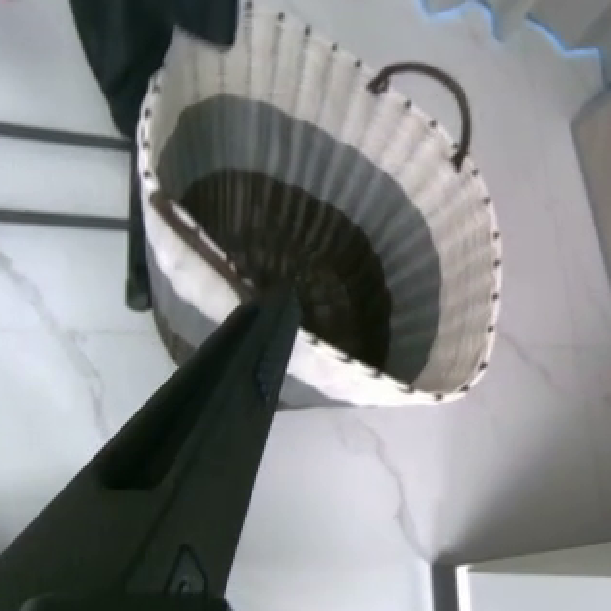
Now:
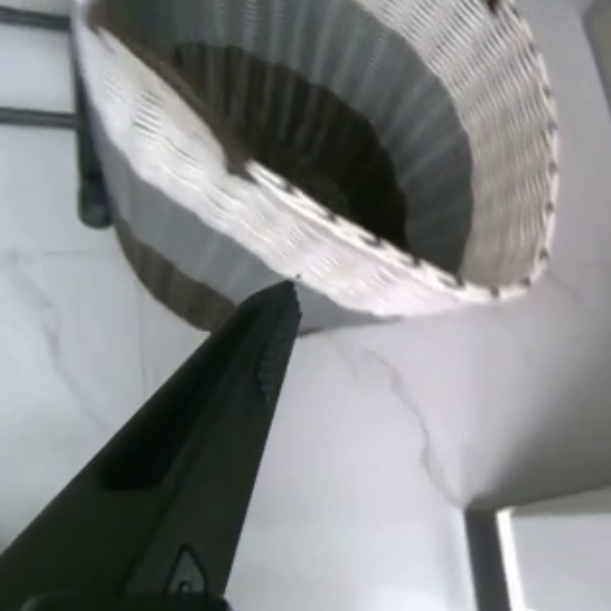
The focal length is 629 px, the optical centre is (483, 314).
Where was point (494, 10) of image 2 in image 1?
[458, 168]
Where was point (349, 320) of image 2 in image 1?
[335, 404]
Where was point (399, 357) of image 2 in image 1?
[384, 426]
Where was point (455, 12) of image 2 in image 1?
[430, 166]
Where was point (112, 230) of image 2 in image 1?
[151, 313]
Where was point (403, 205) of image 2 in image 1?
[390, 302]
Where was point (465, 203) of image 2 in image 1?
[435, 310]
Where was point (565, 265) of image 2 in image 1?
[540, 348]
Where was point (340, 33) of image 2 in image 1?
[343, 169]
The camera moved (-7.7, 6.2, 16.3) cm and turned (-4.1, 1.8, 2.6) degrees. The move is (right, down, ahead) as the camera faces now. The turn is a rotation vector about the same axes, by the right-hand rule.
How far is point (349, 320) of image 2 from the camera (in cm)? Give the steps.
In image 1: (335, 404)
Lens distortion: small
Without the rotation = (335, 404) rotated by (4.1, -1.8, -2.6) degrees = (318, 366)
Parallax in y = 366 - 320 = 46 px
Pixels from centre = 366 - 314 = 52 px
Depth = (focal length * move down - pixels from centre * move ahead) / parallax = (629 * 6.2 - 52 * 16.3) / 46 = (3899.8 - 847.6) / 46 = 3052.2 / 46 = 66.4 cm
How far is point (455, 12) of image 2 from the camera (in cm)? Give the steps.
In image 1: (430, 166)
Lens distortion: small
Without the rotation = (430, 166) rotated by (4.1, -1.8, -2.6) degrees = (401, 120)
Parallax in y = 120 - 12 = 108 px
Pixels from centre = 120 - 314 = -194 px
Depth = (focal length * move down - pixels from centre * move ahead) / parallax = (629 * 6.2 - (-194) * 16.3) / 108 = (3899.8 - (-3162.2)) / 108 = 7062 / 108 = 65.4 cm
